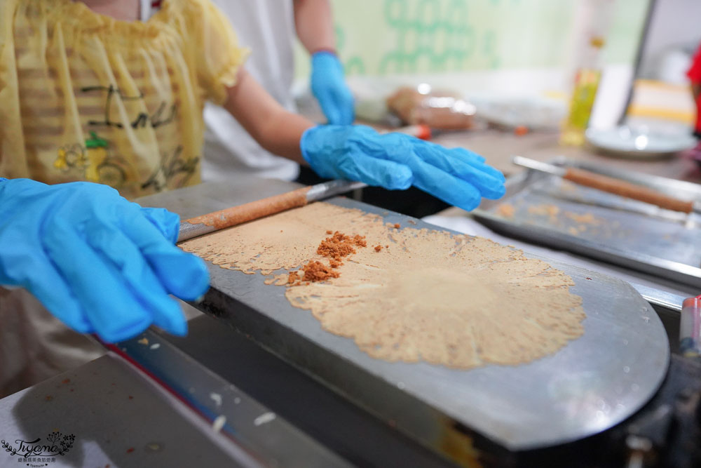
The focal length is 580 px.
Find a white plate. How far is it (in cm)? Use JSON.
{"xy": [639, 142], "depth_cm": 93.9}
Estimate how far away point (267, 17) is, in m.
0.967
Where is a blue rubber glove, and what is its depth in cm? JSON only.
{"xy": [401, 164], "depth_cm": 54.0}
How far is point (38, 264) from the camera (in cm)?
35.0
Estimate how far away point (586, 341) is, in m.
0.338
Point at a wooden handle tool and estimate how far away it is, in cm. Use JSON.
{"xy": [263, 208], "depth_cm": 48.4}
